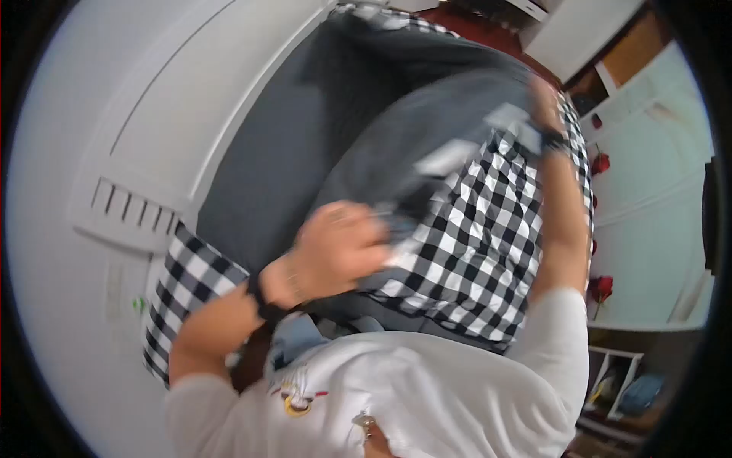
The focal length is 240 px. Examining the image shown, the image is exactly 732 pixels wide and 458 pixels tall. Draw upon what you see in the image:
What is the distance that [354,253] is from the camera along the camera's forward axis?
0.22 metres

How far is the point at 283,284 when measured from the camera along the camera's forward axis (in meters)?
0.23

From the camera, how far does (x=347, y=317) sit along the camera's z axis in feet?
2.60

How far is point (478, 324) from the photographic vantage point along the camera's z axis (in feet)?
2.60

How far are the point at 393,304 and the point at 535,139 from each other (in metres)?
0.69

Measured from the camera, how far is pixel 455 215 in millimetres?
857

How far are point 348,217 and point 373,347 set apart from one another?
7.33 inches

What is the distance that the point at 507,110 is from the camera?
26.3 cm

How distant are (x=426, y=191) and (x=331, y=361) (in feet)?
0.78

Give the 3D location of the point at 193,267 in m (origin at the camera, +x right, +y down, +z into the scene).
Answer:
(-0.526, 0.157, 0.570)

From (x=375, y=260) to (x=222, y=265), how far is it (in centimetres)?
60.6

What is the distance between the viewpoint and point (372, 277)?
257 mm

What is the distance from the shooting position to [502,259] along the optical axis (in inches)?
32.25

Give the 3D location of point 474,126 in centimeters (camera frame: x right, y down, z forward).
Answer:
(13.9, -11.4, 25.8)

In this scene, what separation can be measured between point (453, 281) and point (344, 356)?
0.64 m

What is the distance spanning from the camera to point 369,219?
0.23 metres

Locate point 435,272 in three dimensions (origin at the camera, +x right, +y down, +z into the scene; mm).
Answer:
(250, 195, 779)
